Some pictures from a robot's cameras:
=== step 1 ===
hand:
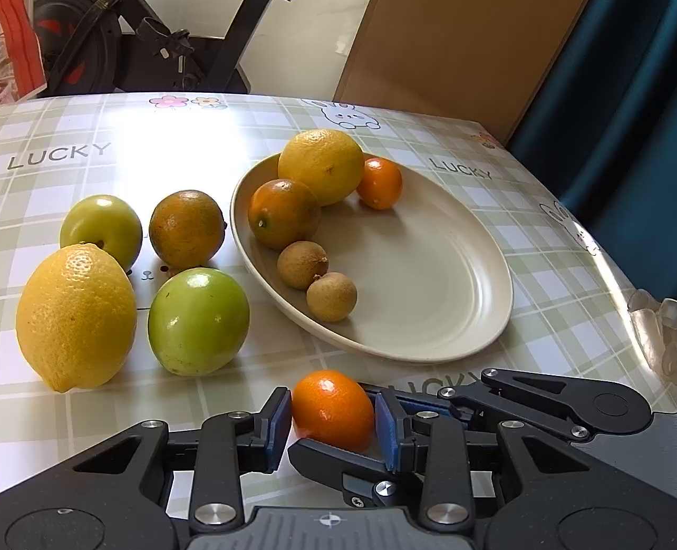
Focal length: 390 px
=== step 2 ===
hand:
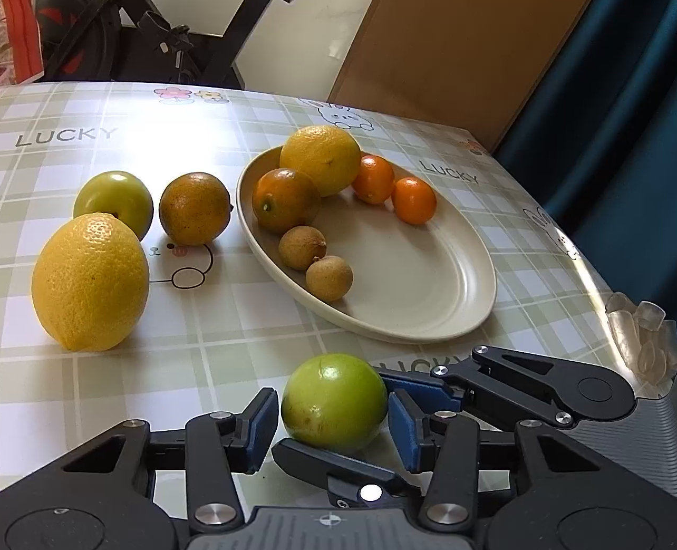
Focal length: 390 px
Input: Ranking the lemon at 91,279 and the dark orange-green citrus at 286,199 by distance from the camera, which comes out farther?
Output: The dark orange-green citrus.
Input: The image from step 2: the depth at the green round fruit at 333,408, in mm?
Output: 135 millimeters.
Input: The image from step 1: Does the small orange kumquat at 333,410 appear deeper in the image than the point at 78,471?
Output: Yep.
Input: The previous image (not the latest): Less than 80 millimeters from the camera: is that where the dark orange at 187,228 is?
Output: Nope.
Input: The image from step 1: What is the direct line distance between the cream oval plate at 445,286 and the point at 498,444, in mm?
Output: 182 millimeters.
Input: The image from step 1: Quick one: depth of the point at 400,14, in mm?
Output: 506 millimeters.
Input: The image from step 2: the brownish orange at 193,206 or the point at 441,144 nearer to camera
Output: The brownish orange at 193,206.
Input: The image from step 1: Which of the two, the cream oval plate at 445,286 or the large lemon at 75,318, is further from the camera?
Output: The cream oval plate.
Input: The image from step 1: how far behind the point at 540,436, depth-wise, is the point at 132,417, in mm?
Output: 63 millimeters.
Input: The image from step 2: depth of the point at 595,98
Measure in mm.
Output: 496 millimeters.
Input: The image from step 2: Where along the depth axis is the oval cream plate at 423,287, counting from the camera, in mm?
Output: 271 millimeters.
